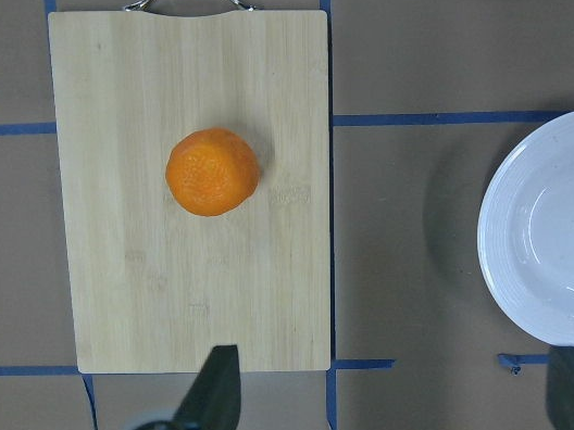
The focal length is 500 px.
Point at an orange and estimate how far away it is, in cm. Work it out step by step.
Position in the image: (211, 175)
Edge pixels: (171, 191), (253, 151)
Apparent size = √((253 − 171)² + (191 − 151)²) = 91 px
True size ≈ 7.3 cm
Depth = focal length × true size ÷ apparent size = 500 × 7.3 ÷ 91 = 40.1 cm
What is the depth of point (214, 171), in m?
0.390
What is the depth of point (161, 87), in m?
0.449
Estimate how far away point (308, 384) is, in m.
0.500
